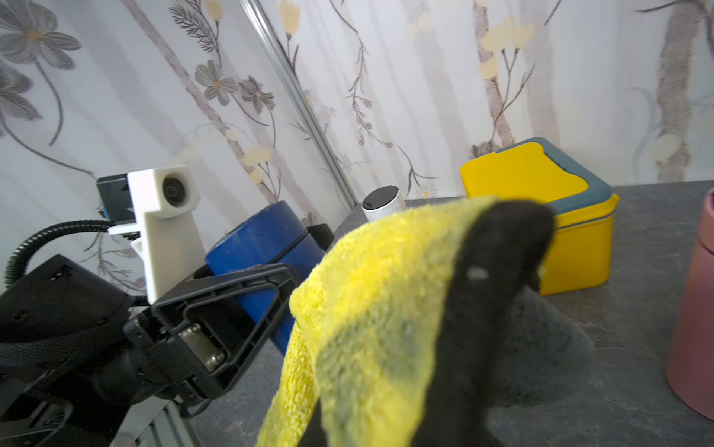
How much farther from the camera is the surface at (357, 162) than the surface at (600, 104), in mm? -> 414
So how far away from us is the surface at (73, 357) in this picture, in mm? -> 167
Tell me the distance between the surface at (140, 160) and the surface at (65, 83). (Unit: mm) -> 159
how far away is the surface at (258, 75) from the camera in this shot
(Unit: mm) -> 737
Say the depth of the surface at (518, 185). (Unit: mm) -> 387
what depth is the surface at (140, 160) at
(Unit: mm) -> 553
What's the depth to the surface at (65, 83), in mm? -> 473
What's the straight distance from the surface at (600, 104) over to the surface at (73, 357), in mm? -> 752
